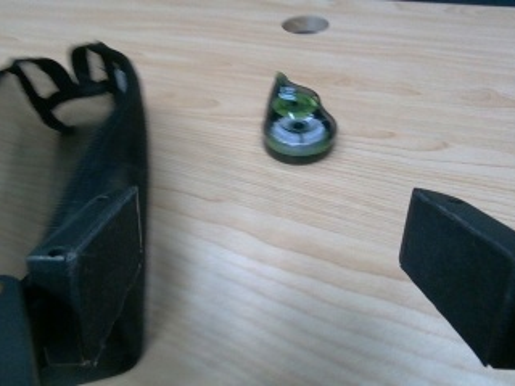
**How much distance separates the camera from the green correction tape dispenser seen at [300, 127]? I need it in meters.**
It's roughly 0.227 m from the lens.

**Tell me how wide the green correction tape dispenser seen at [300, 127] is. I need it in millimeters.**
roughly 47 mm

